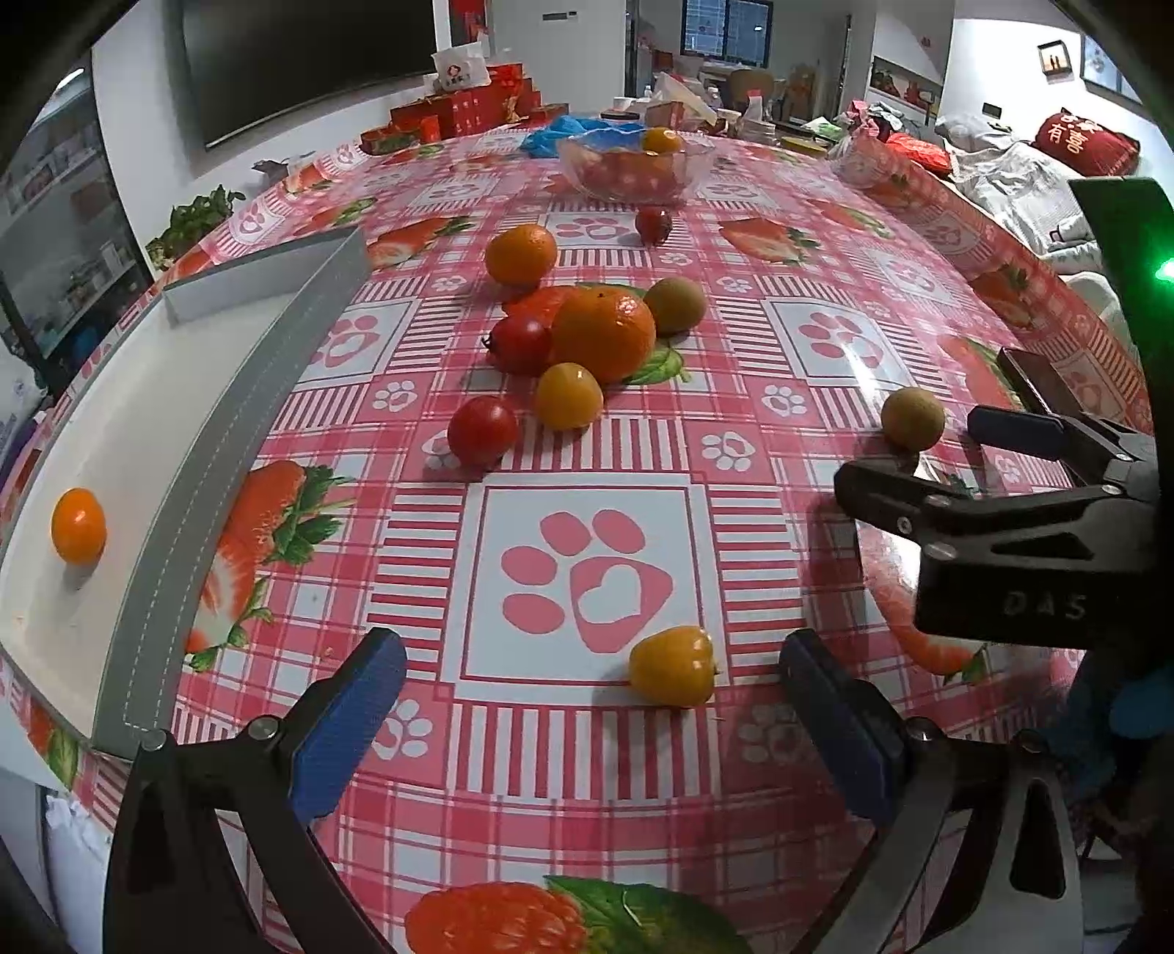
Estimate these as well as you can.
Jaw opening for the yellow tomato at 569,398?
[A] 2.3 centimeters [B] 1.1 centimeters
[A]

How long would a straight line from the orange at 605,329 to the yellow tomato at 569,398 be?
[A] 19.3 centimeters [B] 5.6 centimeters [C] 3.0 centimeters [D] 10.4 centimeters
[C]

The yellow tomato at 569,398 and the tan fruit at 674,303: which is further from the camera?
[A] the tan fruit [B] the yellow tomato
[A]

